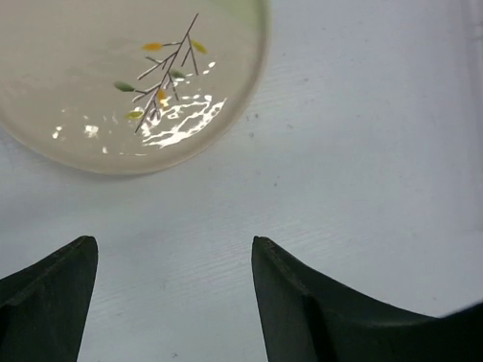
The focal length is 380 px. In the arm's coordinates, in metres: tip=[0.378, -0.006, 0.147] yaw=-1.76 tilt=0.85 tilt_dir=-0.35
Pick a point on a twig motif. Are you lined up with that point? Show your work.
Twig motif: at (170, 61)
Where the gripper would land if it went straight down: (147, 216)
Gap right in the picture: about 0.016 m
Gap up in the picture: about 0.113 m
Picture right, in the arm's axes = (cos(yaw), sin(yaw)) = (cos(-1.76), sin(-1.76)) = (-0.188, -0.982)
Picture up, in the arm's axes = (-sin(yaw), cos(yaw)) = (0.982, -0.188)
Move = gap right * picture right + gap up * picture up = 0.016 * (-0.188, -0.982) + 0.113 * (0.982, -0.188) = (0.108, -0.037) m
Goal = tip + move = (0.378, -0.006) + (0.108, -0.037) = (0.486, -0.043) m
Distance to move = sqrt(0.108^2 + (-0.037)^2) = 0.114 m
Lined up (within 0.02 m)? 0.114 >= 0.02, so no
